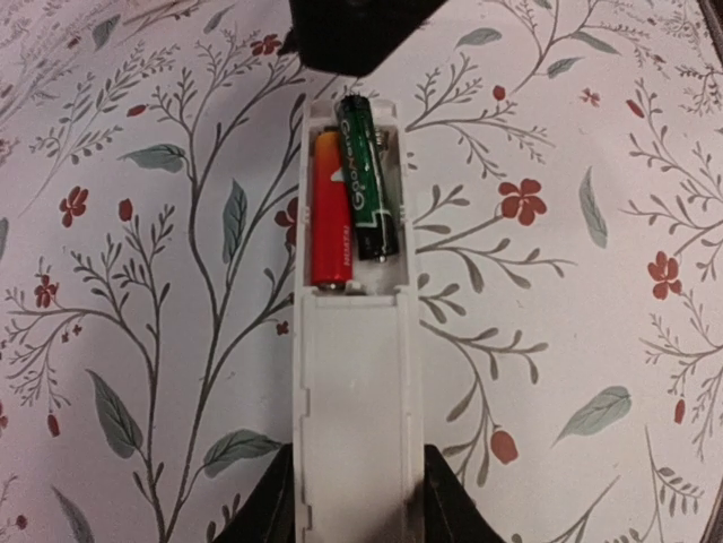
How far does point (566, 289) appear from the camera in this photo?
0.361 feet

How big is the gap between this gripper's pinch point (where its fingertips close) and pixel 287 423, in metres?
0.023

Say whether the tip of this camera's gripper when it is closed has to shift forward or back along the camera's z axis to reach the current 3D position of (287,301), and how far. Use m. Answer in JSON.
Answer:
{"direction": "forward", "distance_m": 0.017}

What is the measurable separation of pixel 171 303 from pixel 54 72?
0.563 feet

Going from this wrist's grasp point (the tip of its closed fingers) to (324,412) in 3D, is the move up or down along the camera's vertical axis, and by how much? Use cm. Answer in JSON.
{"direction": "up", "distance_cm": 2.0}

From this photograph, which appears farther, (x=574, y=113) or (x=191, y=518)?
(x=574, y=113)

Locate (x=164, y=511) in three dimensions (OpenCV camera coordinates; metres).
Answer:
(-0.059, 0.075, 0.091)

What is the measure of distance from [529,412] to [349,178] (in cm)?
8.3

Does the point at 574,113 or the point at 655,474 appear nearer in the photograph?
the point at 655,474

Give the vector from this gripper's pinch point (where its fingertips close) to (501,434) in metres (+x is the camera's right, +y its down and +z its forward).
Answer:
(0.040, -0.004, 0.004)

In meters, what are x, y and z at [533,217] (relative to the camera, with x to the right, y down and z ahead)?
(0.058, -0.016, 0.118)

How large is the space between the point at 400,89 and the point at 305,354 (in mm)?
104

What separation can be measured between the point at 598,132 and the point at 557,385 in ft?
0.330

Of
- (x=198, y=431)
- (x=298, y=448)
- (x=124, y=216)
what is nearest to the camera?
(x=298, y=448)

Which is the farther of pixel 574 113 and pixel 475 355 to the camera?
pixel 574 113

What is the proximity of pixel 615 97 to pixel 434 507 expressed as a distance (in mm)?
174

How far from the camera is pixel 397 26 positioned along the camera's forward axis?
6.3 centimetres

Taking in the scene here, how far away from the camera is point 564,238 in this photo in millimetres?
115

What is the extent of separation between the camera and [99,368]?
0.105 m

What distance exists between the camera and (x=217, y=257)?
11.6cm

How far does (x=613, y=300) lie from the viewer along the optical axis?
10.8 centimetres

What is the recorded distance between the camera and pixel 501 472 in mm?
94

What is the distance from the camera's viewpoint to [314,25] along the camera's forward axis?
61 mm

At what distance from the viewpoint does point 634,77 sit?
0.141 m

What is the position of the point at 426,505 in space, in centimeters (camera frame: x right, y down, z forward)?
(1.5, 5.3, 7.3)

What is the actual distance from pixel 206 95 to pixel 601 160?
158 millimetres

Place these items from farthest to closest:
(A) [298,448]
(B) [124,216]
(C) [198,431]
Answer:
(B) [124,216], (C) [198,431], (A) [298,448]
